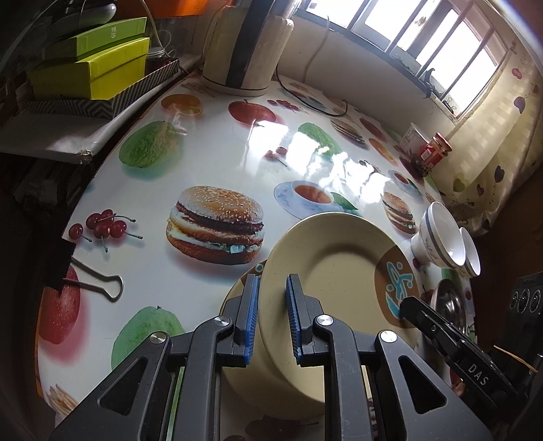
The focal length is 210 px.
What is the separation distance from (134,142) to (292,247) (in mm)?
231

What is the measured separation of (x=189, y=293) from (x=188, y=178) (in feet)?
0.40

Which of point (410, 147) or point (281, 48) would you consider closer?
point (281, 48)

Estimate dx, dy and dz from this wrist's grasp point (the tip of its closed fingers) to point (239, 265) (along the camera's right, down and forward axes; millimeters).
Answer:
(-27, -1, 54)

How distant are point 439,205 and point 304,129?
0.27 meters

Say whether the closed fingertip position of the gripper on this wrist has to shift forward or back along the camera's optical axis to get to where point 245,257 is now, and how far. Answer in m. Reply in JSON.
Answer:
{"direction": "forward", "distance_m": 0.059}

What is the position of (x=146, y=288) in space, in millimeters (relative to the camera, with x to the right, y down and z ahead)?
(-102, 50, 145)

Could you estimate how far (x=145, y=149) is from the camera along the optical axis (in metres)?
0.21

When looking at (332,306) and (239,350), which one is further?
(332,306)

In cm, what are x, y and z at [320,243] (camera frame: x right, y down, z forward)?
(3.6, 1.1, 14.8)

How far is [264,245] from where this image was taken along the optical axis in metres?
0.20

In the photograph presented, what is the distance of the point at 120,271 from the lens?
5.61 inches

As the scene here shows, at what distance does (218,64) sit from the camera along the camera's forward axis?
28.1 centimetres

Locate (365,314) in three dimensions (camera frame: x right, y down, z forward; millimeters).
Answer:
(73, 66, 138)

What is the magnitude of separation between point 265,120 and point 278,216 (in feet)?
0.61

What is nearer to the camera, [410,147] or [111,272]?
[111,272]

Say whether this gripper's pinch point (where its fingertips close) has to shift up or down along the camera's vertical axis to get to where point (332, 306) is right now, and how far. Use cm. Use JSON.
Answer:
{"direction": "down", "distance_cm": 2.0}

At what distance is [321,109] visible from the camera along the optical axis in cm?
42.7

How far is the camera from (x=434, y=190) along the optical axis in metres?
0.47

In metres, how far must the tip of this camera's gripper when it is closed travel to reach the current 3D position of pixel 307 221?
0.05

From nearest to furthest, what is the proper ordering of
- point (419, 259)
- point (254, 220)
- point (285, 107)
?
point (254, 220) → point (419, 259) → point (285, 107)

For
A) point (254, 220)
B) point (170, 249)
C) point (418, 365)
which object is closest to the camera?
point (418, 365)

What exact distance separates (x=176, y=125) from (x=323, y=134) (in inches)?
10.08

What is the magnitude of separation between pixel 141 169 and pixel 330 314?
232 millimetres

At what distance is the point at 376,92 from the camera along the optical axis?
50.1 cm

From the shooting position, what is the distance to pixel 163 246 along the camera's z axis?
0.17 m

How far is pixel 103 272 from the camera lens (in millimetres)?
135
